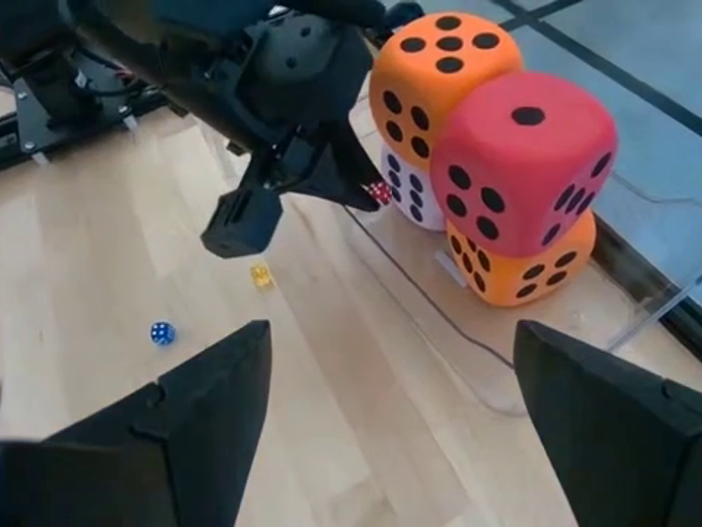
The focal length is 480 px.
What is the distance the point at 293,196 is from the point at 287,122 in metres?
0.206

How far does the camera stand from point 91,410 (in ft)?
1.206

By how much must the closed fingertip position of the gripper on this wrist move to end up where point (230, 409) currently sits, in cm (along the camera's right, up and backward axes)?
(-3.2, -0.7, 2.9)

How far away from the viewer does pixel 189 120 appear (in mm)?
553

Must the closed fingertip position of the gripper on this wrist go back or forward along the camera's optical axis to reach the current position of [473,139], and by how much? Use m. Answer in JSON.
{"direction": "forward", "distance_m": 0.146}

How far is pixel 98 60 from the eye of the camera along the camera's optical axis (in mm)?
533

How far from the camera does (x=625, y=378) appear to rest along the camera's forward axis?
0.075m

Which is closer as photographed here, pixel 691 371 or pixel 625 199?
pixel 691 371

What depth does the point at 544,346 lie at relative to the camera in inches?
3.63

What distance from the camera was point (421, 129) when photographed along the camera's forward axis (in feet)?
1.038

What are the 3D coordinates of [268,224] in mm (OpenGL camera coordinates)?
(-48, 23, -278)

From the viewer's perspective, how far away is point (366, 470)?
0.320 m

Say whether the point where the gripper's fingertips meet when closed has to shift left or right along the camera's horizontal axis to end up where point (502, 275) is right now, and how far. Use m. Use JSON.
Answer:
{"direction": "right", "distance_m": 0.093}

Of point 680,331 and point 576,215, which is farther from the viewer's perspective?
point 680,331

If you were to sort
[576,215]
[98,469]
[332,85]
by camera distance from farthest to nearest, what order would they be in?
[576,215], [332,85], [98,469]

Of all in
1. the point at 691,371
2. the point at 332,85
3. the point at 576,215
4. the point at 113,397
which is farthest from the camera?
the point at 113,397

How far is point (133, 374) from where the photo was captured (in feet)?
1.248

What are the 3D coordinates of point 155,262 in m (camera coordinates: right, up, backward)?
(-0.181, 0.001, -0.442)

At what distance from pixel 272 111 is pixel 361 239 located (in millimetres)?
187

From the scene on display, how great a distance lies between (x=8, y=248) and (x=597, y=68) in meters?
1.987

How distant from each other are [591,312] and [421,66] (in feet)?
0.737

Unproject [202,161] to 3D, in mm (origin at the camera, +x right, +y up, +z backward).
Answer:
(-159, 109, -510)

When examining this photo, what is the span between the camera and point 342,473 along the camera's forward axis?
0.320 m

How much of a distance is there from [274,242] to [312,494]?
0.712 ft

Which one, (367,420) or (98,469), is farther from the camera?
(367,420)

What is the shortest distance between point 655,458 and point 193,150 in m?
0.528

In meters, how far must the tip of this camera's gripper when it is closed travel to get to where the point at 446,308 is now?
0.280
